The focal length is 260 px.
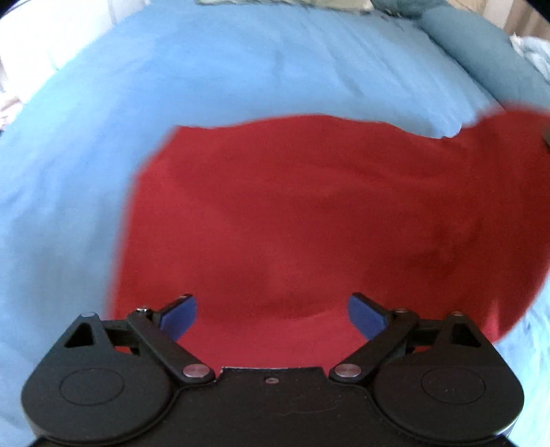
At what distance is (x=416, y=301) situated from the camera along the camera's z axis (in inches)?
6.72

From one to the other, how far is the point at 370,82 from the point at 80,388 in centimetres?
47.0

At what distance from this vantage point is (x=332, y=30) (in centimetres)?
47.7

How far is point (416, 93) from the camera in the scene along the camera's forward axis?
349mm

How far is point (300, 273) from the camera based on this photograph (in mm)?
183

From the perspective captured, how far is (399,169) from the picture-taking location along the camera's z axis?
23.6cm

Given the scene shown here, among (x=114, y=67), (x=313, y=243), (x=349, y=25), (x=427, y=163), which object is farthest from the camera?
(x=349, y=25)

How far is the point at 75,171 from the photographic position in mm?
223

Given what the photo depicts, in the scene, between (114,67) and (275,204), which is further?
(114,67)

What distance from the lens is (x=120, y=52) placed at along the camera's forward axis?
38.5 centimetres

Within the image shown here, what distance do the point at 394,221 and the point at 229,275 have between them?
0.144m

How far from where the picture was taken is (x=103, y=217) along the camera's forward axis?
20.0 centimetres

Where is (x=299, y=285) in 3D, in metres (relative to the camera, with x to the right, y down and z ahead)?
(0.019, 0.033, 0.180)

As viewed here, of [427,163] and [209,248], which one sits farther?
[427,163]

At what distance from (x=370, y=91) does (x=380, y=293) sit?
1.035 ft

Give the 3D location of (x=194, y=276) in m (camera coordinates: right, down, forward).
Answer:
(-0.056, 0.027, 0.178)

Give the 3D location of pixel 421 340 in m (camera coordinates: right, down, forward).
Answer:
(0.059, 0.040, 0.083)

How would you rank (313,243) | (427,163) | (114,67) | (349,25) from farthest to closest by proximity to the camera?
(349,25), (114,67), (427,163), (313,243)

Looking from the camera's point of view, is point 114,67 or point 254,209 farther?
point 114,67

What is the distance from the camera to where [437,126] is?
0.304 m

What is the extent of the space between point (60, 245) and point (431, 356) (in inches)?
11.06

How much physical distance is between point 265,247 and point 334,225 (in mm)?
59

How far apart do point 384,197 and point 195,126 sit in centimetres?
21.4
